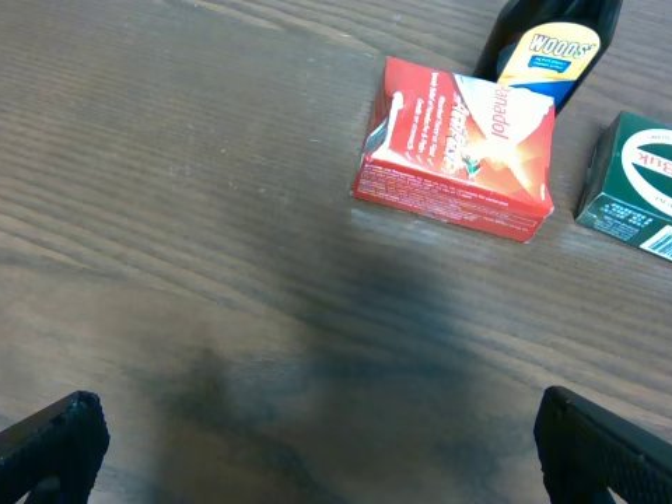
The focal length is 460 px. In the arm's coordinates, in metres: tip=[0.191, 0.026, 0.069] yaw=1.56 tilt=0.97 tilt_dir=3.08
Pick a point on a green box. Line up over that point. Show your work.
Green box: pixel (669, 189)
Spot straight below the gripper: (288, 454)
Gap right in the picture ≈ 0.171 m
Gap up in the picture ≈ 0.111 m
Picture right, in the arm's axes = (cos(yaw), sin(yaw)) = (cos(1.56), sin(1.56)) = (0.011, 1.000)
Picture up, in the arm's axes = (-sin(yaw), cos(yaw)) = (-1.000, 0.011)
Move = gap right × picture right + gap up × picture up = 0.171 × (0.011, 1.000) + 0.111 × (-1.000, 0.011) = (-0.109, 0.172) m
Target = tip + move = (0.191, 0.026) + (-0.109, 0.172) = (0.082, 0.198) m
Distance to move = √((-0.109)² + 0.172²) = 0.204 m
Lined up to begin with (within 0.02 m)? 0.204 ≥ 0.02, so no
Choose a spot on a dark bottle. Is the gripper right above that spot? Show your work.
Dark bottle: pixel (552, 49)
Spot straight below the gripper: (288, 454)
Gap right in the picture ≈ 0.114 m
Gap up in the picture ≈ 0.167 m
Picture right, in the arm's axes = (cos(yaw), sin(yaw)) = (cos(1.56), sin(1.56)) = (0.011, 1.000)
Picture up, in the arm's axes = (-sin(yaw), cos(yaw)) = (-1.000, 0.011)
Move = gap right × picture right + gap up × picture up = 0.114 × (0.011, 1.000) + 0.167 × (-1.000, 0.011) = (-0.166, 0.116) m
Target = tip + move = (0.191, 0.026) + (-0.166, 0.116) = (0.025, 0.142) m
Distance to move = √((-0.166)² + 0.116²) = 0.203 m
Lined up (within 0.02 m)? 0.203 ≥ 0.02, so no
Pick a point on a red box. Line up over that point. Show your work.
Red box: pixel (454, 140)
Spot straight below the gripper: (288, 454)
Gap right in the picture ≈ 0.069 m
Gap up in the picture ≈ 0.126 m
Picture right, in the arm's axes = (cos(yaw), sin(yaw)) = (cos(1.56), sin(1.56)) = (0.011, 1.000)
Picture up, in the arm's axes = (-sin(yaw), cos(yaw)) = (-1.000, 0.011)
Move = gap right × picture right + gap up × picture up = 0.069 × (0.011, 1.000) + 0.126 × (-1.000, 0.011) = (-0.125, 0.070) m
Target = tip + move = (0.191, 0.026) + (-0.125, 0.070) = (0.066, 0.096) m
Distance to move = √((-0.125)² + 0.070²) = 0.143 m
Lined up to begin with (within 0.02 m)? 0.143 ≥ 0.02, so no
